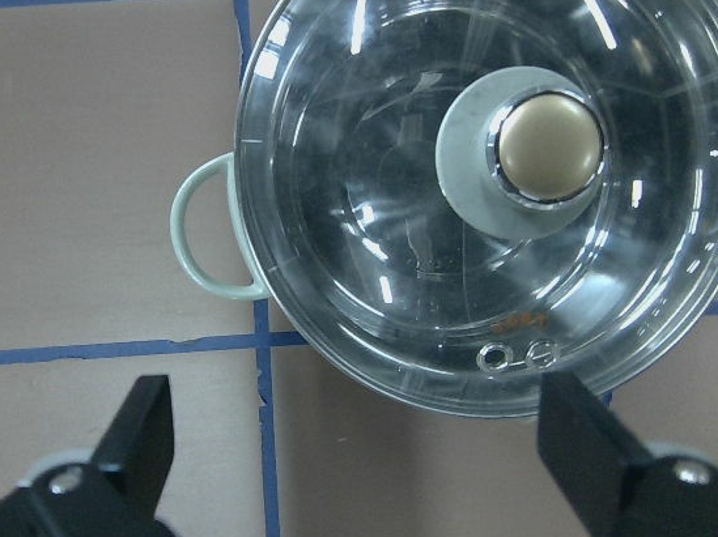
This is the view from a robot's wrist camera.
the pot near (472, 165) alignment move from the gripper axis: 1.9 inches to the right and 2.1 inches up
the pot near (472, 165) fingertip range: 4.5 inches
